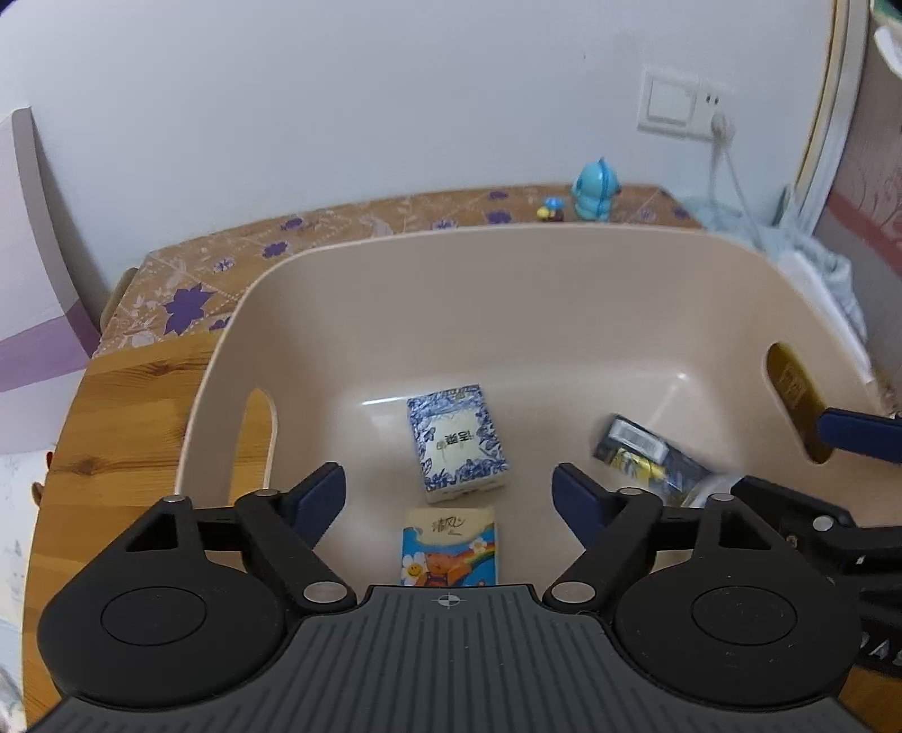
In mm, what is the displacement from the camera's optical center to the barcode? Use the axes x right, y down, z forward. (100, 36, 230)
